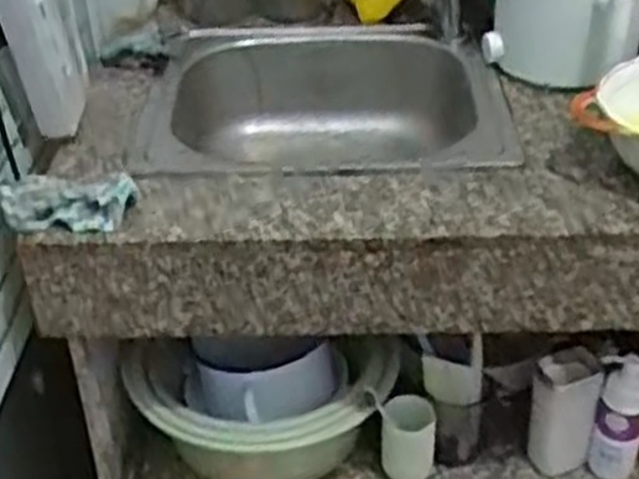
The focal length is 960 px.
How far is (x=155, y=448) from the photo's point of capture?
1034 mm

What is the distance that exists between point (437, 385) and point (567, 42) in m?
0.41

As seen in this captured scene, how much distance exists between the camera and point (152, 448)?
103.3cm

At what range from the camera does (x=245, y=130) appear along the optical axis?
4.062 feet

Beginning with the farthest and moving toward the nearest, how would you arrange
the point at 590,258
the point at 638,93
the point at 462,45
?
the point at 462,45, the point at 638,93, the point at 590,258

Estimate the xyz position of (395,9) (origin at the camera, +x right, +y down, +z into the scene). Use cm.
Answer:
(10.0, -30.1, 125.4)

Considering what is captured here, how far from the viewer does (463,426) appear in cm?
111.8

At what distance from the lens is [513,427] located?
1.13 meters

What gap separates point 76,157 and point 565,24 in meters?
0.56

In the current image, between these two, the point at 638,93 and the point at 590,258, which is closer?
the point at 590,258

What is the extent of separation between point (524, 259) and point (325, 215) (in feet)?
0.62

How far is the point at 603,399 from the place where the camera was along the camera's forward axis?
3.424ft

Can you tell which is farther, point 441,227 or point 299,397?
point 299,397

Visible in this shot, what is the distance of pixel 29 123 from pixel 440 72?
1.776 ft

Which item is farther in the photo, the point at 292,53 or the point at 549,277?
the point at 292,53

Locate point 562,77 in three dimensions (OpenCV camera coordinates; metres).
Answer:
(0.280, -0.187, 1.107)

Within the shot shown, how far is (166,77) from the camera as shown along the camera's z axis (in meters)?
1.17

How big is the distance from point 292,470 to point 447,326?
27.3cm

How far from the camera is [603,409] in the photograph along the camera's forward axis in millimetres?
1046

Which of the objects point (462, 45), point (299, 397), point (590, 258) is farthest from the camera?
point (462, 45)

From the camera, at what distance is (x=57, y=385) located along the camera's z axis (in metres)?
1.01

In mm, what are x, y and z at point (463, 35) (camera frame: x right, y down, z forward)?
(184, -261, 1224)

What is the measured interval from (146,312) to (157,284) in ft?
0.12
